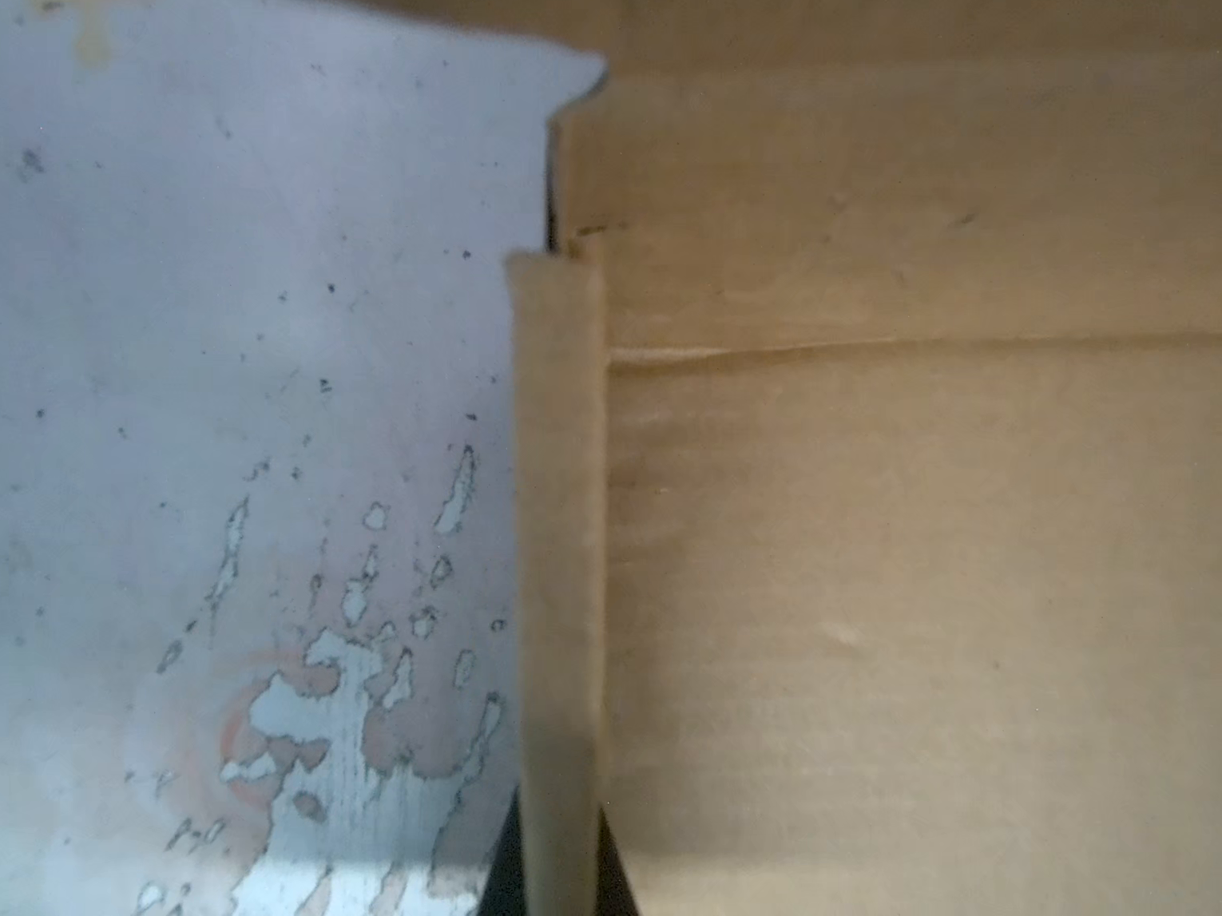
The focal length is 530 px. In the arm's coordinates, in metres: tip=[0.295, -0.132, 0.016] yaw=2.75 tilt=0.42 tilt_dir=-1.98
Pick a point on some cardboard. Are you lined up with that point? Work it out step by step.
Cardboard: pixel (1069, 461)
Spot straight below the gripper: (544, 762)
Gap right in the image ~ 0.096 m
Gap up in the image ~ 0.054 m
Image right, in the arm's axes = (cos(yaw), sin(yaw)) = (cos(2.75), sin(2.75)) = (-0.924, 0.382)
Image up, in the arm's axes = (-sin(yaw), cos(yaw)) = (-0.382, -0.924)
Move = gap right * image right + gap up * image up = 0.096 * (-0.924, 0.382) + 0.054 * (-0.382, -0.924) = (-0.109, -0.013) m
Target = tip + move = (0.295, -0.132) + (-0.109, -0.013) = (0.186, -0.145) m
Distance to move = sqrt((-0.109)**2 + (-0.013)**2) = 0.110 m
Lined up (within 0.02 m)? 0.110 >= 0.02, so no
